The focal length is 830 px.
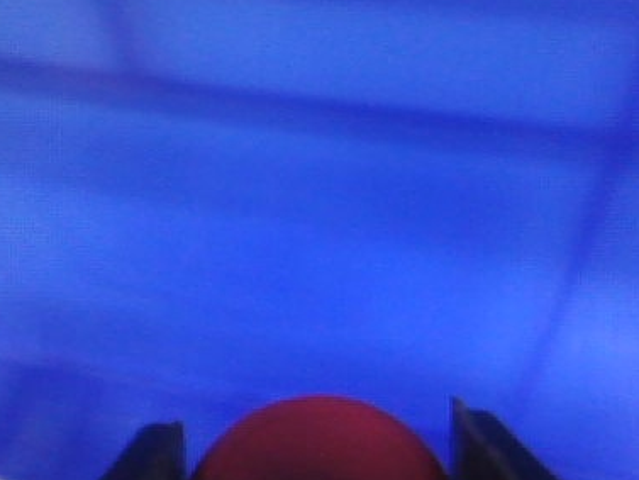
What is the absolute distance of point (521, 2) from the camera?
8.9 centimetres

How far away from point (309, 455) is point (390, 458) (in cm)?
1.1

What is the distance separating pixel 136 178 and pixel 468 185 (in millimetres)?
54

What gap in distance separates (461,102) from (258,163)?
0.03 m

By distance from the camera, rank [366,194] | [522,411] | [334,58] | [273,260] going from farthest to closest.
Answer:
[522,411] → [273,260] → [366,194] → [334,58]

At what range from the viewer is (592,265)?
124 millimetres

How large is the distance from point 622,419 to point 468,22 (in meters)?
0.10

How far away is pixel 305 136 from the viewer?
0.377 feet

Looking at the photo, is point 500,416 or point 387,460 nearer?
point 387,460

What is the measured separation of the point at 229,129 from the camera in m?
0.12

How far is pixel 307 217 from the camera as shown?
5.17 inches

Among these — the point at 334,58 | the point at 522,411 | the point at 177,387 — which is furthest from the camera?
the point at 177,387

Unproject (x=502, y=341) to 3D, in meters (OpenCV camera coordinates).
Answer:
(0.033, 0.018, 0.149)

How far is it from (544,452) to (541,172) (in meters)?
0.10

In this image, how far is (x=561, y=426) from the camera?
17.3cm

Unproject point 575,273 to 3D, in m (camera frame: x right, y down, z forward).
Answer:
(0.039, 0.005, 0.127)

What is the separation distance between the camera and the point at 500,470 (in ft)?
0.31

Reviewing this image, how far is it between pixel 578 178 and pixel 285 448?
0.174 feet

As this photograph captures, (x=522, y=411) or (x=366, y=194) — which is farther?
(x=522, y=411)

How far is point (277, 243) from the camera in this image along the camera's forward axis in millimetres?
140

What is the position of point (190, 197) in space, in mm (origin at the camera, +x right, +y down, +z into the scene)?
(-21, -7, 135)

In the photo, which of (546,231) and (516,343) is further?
(516,343)

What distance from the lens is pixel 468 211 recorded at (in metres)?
0.12
